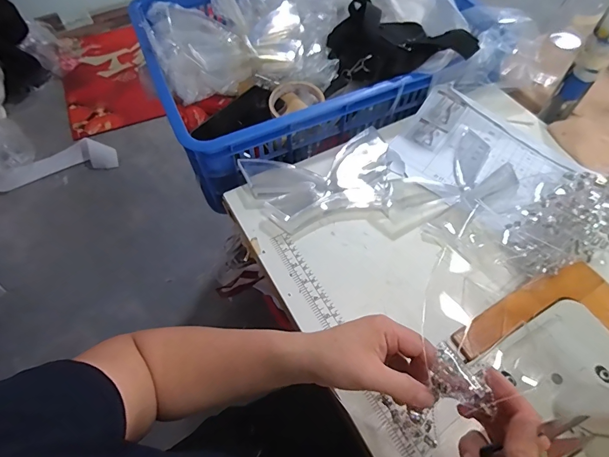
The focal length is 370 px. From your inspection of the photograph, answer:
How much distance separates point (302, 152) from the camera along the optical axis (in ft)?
2.040

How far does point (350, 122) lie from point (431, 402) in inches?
17.62

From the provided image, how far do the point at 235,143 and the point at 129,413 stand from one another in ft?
1.159

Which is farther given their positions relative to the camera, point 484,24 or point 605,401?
point 484,24

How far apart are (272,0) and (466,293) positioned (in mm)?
586

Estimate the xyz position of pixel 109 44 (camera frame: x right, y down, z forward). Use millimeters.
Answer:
(-922, -869, 1768)

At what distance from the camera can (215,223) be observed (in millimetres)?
1391

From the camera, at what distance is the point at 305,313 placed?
443 mm

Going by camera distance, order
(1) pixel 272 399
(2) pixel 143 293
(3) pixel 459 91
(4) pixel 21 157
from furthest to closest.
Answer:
(4) pixel 21 157 → (2) pixel 143 293 → (3) pixel 459 91 → (1) pixel 272 399

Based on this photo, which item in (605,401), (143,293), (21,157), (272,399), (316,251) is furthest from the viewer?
(21,157)

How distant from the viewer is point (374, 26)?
0.559 meters

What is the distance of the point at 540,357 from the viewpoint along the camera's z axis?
0.400 metres

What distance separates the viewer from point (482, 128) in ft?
1.969

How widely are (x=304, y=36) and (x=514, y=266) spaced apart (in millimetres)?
485

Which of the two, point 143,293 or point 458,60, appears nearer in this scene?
point 458,60

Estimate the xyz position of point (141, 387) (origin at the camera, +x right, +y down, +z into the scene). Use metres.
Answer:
(-0.149, 0.145, 0.341)

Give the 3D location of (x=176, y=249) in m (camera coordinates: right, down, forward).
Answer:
(-0.460, 0.076, 1.339)

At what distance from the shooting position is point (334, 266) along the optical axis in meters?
0.473

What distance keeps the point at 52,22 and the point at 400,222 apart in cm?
191.3

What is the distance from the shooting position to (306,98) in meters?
0.627

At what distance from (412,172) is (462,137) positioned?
0.390ft

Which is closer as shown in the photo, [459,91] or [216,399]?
[216,399]

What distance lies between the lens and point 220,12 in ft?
2.204
